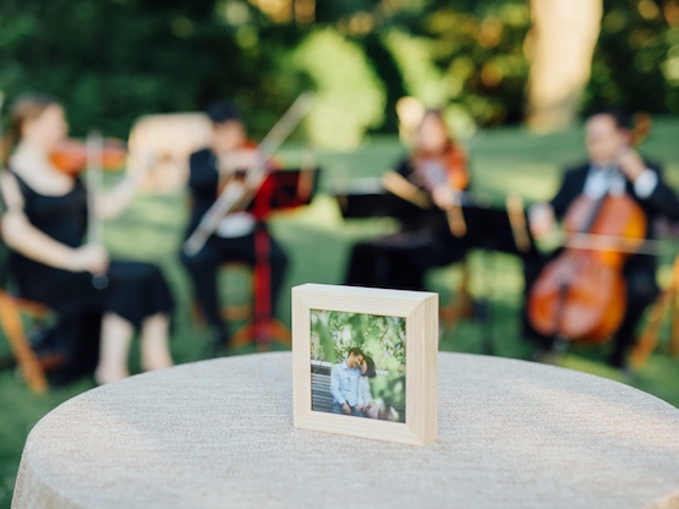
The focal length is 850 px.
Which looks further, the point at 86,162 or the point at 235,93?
the point at 235,93

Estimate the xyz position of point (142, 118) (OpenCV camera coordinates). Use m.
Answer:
(-3.80, -2.63, 16.43)

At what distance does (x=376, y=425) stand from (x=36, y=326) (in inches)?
173

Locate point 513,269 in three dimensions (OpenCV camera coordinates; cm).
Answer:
(158, 14, 769)

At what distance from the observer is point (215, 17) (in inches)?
723

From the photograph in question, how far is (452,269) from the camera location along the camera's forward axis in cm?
776

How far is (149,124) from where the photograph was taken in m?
12.6

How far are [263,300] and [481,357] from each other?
2.95 metres

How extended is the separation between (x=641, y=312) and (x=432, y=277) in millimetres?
2930

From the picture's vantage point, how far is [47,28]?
1606cm

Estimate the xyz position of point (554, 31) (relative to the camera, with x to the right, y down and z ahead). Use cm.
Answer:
(346, -359, 1363)

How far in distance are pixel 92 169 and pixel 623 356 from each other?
10.6 feet

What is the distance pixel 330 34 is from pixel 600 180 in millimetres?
13706

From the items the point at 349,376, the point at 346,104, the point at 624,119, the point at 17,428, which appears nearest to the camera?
the point at 349,376

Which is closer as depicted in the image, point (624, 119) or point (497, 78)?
point (624, 119)

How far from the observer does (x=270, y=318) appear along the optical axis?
17.3 ft

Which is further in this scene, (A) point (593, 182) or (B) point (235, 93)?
(B) point (235, 93)

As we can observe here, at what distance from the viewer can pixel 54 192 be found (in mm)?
4520

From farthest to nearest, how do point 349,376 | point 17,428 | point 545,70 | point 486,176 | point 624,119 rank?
point 545,70, point 486,176, point 624,119, point 17,428, point 349,376

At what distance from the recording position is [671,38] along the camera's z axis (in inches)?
674

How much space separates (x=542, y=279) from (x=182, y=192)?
6.81 m

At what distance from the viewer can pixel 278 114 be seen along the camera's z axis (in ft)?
60.1

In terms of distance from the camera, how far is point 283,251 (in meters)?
5.42
